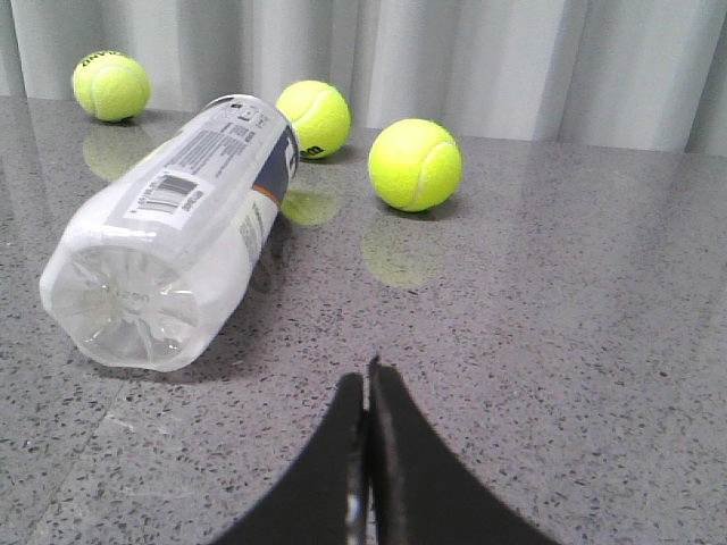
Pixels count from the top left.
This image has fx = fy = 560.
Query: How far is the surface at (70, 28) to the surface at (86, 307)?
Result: 490 millimeters.
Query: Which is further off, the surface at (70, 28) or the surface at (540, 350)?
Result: The surface at (70, 28).
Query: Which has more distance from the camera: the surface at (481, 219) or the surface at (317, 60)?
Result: The surface at (317, 60).
